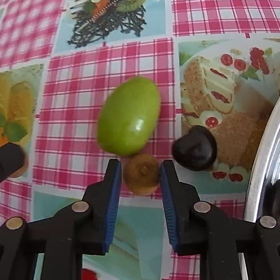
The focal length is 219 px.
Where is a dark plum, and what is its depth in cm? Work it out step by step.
Position in the image: (194, 147)
Edge pixels: (180, 165), (214, 137)
Size in the image = sqrt((214 - 180)^2 + (165 - 137)^2) = 44 px
Physical size: about 2.7 cm
Distance = focal length * physical size / size in the image = 219 * 2.7 / 44 = 13.4 cm
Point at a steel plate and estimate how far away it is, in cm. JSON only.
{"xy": [272, 131], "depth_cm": 10.1}
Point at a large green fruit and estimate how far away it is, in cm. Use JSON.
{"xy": [129, 116], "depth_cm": 13.1}
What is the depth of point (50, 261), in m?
0.051
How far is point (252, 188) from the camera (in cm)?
9.6
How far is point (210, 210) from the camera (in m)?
0.077
